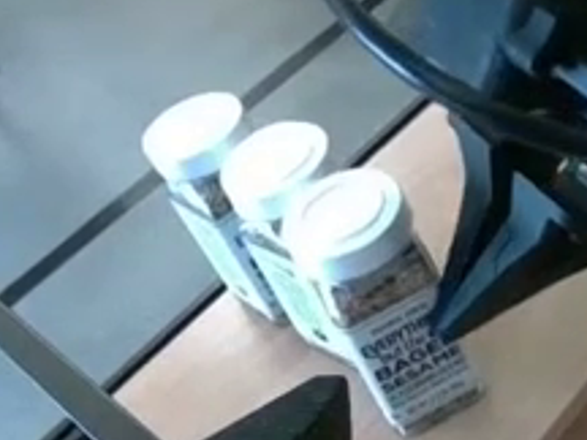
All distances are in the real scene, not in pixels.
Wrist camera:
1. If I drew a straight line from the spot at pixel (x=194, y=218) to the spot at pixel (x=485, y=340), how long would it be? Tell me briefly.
About 0.140 meters, straight-line.
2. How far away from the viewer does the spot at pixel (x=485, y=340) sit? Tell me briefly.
Depth: 0.380 meters.
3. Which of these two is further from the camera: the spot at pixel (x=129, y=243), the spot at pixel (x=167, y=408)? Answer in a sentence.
The spot at pixel (x=129, y=243) is farther.
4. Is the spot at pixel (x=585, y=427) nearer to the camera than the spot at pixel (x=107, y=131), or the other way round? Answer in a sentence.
The spot at pixel (x=585, y=427) is closest.
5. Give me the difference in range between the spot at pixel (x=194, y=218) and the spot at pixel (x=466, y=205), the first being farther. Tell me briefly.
by 0.096 meters
